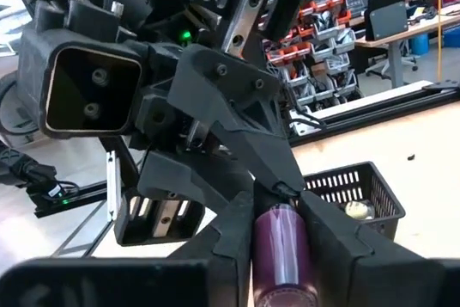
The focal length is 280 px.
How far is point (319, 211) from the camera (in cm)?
8.5
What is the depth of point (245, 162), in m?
0.114
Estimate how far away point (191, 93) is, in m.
0.125
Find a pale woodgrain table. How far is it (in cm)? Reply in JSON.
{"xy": [450, 169], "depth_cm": 36.7}
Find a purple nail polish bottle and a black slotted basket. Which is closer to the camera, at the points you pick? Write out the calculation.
Purple nail polish bottle: pixel (281, 247), depth ≈ 7.9 cm
Black slotted basket: pixel (360, 196), depth ≈ 35.9 cm
Comparison: 7.9 < 35.9
Closer to the camera: purple nail polish bottle
